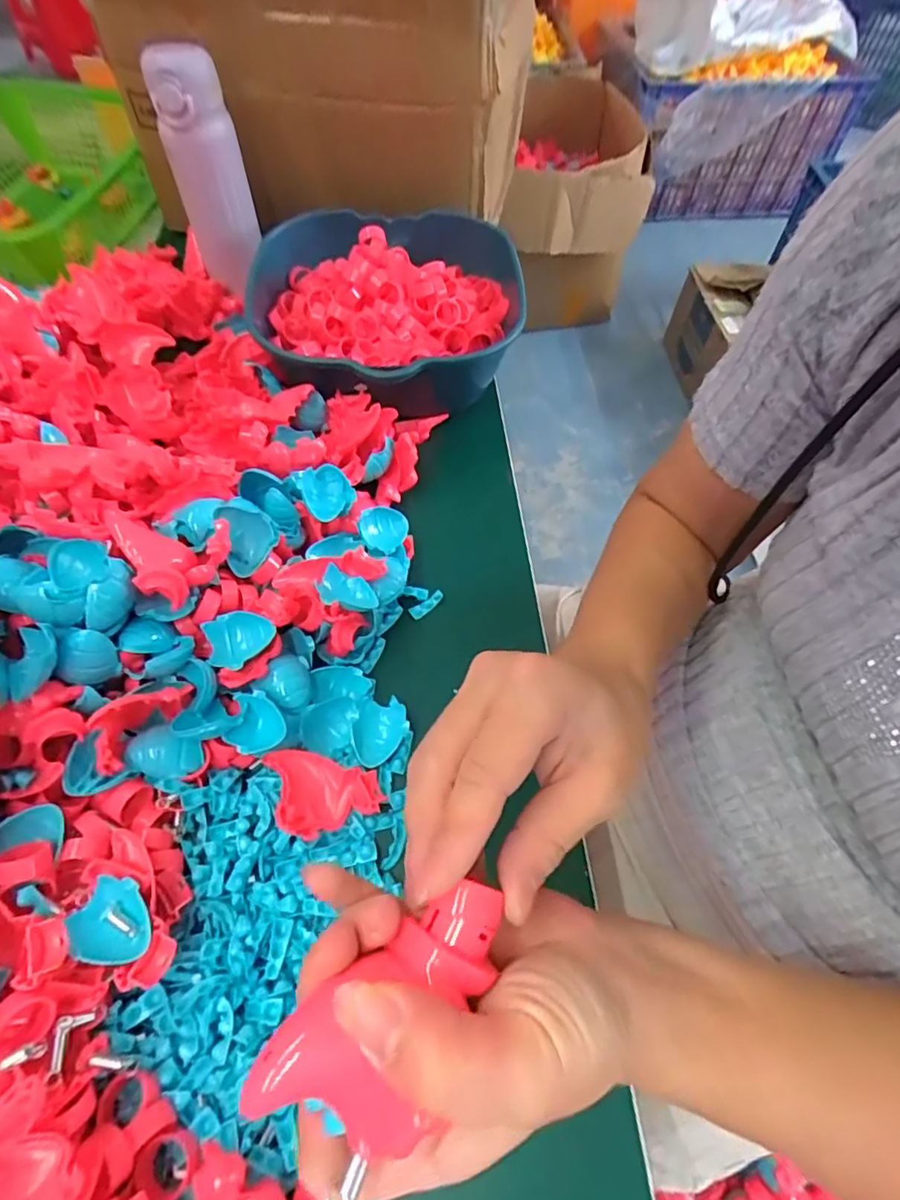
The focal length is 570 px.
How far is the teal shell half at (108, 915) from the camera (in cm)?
30.2
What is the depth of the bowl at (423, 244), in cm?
55.8
